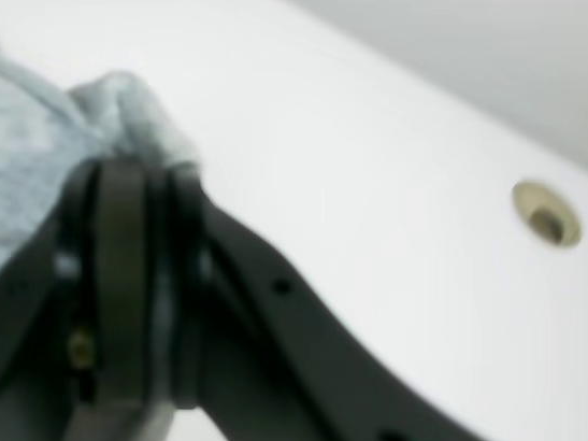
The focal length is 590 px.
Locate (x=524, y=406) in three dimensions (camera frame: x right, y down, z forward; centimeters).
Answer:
(15.2, 12.8, 45.1)

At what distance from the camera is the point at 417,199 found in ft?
1.678

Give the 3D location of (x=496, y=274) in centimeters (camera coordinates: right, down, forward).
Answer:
(15.0, 4.3, 50.7)

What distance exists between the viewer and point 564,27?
564mm

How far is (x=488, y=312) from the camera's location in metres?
0.482

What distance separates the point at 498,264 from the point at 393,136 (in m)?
0.133

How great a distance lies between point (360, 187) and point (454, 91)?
0.652 feet

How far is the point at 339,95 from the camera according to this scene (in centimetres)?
54.0

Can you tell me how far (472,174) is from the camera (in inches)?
22.08

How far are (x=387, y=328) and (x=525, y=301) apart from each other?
0.136 meters

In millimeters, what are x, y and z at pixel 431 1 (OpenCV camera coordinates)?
(116, -194, 571)

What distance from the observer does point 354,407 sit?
6.6 cm

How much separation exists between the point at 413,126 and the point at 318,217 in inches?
6.32

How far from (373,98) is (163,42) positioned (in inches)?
7.67

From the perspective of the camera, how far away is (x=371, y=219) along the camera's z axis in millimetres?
476

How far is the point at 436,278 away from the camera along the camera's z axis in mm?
476

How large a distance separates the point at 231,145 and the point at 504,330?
242 millimetres

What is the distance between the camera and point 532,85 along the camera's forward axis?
606 mm
